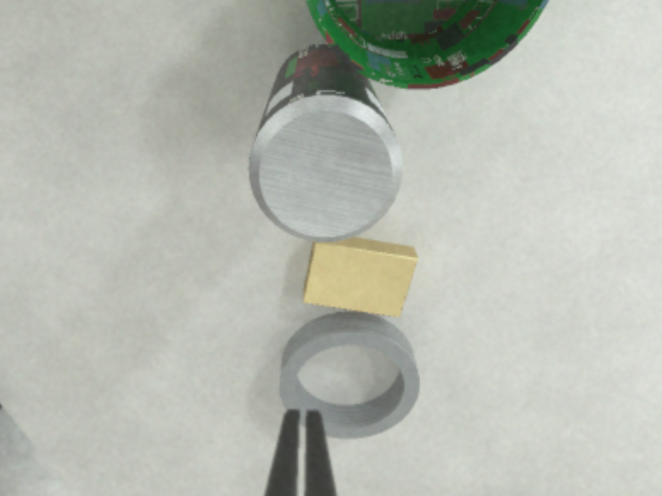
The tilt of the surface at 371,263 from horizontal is 0 deg.
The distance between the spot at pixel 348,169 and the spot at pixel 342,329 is 18.7cm.
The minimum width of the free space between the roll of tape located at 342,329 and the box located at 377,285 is 1.1cm.
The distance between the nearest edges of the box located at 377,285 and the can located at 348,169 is 5.7cm.
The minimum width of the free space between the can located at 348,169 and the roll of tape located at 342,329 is 12.0cm.
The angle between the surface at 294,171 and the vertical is 90 deg.
